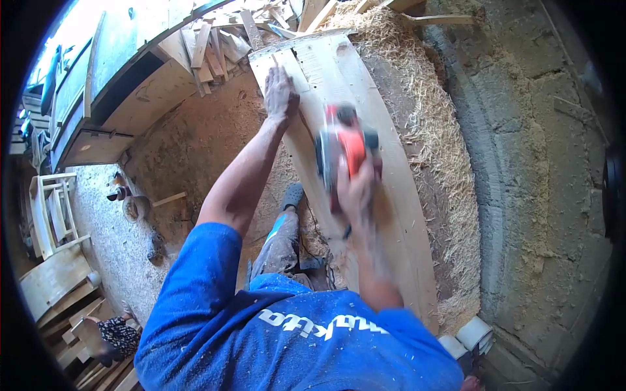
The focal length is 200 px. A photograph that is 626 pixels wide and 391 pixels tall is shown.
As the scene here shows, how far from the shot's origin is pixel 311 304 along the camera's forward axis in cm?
32.0

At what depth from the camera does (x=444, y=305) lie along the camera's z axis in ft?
2.110

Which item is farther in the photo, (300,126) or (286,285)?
(286,285)

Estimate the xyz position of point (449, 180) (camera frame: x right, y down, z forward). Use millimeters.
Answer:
(471, -41, 572)

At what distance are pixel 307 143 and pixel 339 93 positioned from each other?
0.166 m

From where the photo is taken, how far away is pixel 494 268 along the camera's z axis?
0.645m

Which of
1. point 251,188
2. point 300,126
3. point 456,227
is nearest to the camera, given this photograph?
point 251,188

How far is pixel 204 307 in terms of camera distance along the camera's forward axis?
6.55 inches

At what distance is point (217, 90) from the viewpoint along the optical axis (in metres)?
1.133

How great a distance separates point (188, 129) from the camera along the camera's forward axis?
1171 mm

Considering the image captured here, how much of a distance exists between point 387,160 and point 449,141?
0.916 ft

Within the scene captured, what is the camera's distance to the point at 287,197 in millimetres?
1290

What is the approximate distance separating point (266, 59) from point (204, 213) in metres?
0.453

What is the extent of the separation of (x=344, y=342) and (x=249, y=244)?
1.237 m

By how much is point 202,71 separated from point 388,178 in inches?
45.60

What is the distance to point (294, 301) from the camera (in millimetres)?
313

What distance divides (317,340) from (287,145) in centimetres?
43.9

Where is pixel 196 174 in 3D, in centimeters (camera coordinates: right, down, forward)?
(-82.2, -12.5, 123.6)

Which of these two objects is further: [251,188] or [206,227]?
[251,188]

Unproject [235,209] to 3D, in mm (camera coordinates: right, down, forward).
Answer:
(-116, 26, 285)

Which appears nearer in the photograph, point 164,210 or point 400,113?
point 400,113

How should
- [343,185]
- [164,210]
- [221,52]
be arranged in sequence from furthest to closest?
[164,210]
[221,52]
[343,185]

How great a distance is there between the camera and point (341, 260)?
0.543 metres
